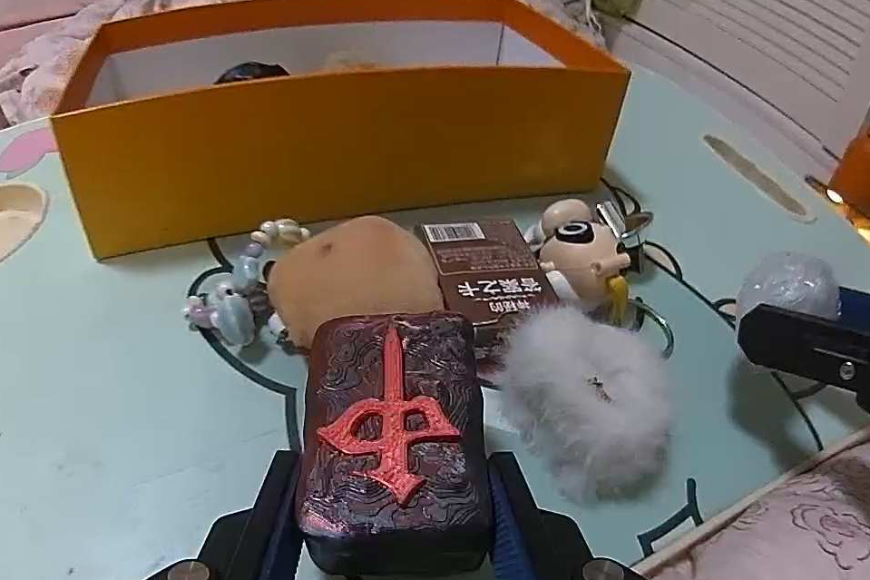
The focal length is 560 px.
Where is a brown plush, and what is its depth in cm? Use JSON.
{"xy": [365, 265], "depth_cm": 16.6}
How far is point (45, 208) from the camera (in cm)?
23.2
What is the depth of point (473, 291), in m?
0.178
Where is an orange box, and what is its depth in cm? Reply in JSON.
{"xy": [455, 97], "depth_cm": 20.0}
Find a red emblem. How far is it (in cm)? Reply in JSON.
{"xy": [390, 408], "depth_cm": 10.9}
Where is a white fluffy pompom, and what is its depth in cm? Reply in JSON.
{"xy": [586, 397], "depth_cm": 14.4}
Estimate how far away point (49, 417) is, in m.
0.157
